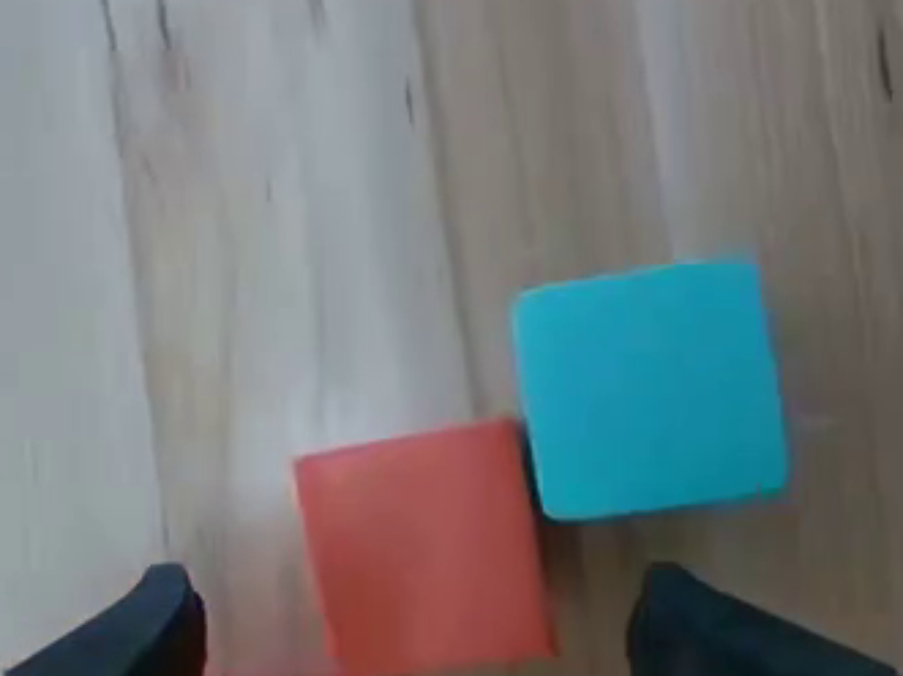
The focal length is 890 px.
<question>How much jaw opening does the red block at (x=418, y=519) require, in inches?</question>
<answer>I'd put it at 1.2in.</answer>
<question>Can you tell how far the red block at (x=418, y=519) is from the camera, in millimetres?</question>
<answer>Estimated at 118mm.</answer>
